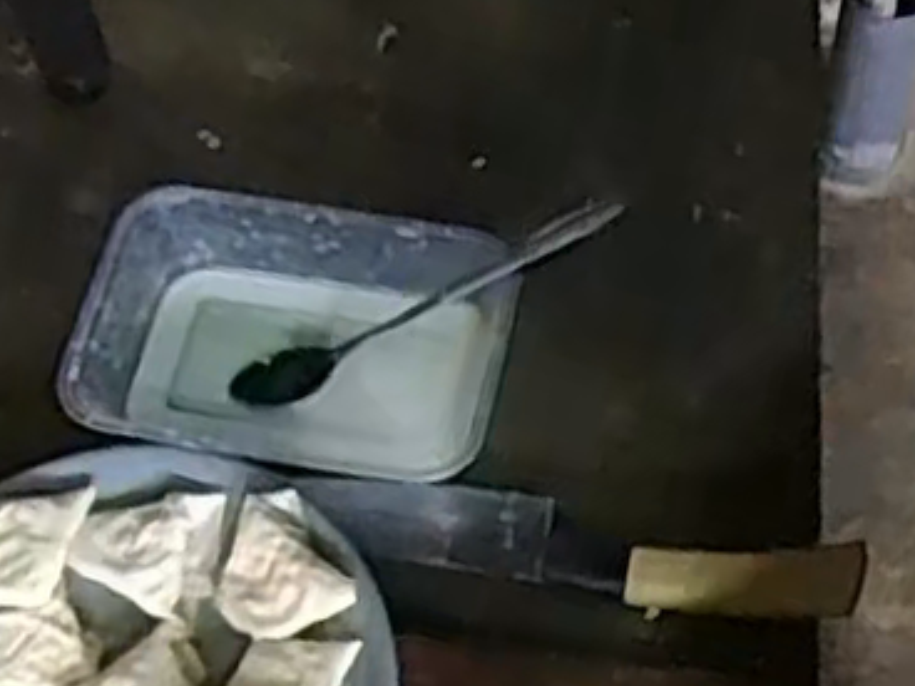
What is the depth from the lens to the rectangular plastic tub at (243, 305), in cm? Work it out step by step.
Opposite edges: (81, 302), (504, 366)
Actual span parallel to the image plane ≈ 17.9 cm
Span in pixels = sqrt((504 - 81)^2 + (366 - 302)^2) = 428 px
Focal length ≈ 1530 px
Depth = focal length * actual span / span in pixels = 1530 * 17.9 / 428 = 64.0 cm
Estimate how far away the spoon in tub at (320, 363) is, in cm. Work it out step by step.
Opposite edges: (232, 400), (622, 212)
Actual span parallel to the image plane ≈ 18.1 cm
Span in pixels = sqrt((622 - 232)^2 + (400 - 212)^2) = 433 px
Depth = focal length * actual span / span in pixels = 1530 * 18.1 / 433 = 64.0 cm
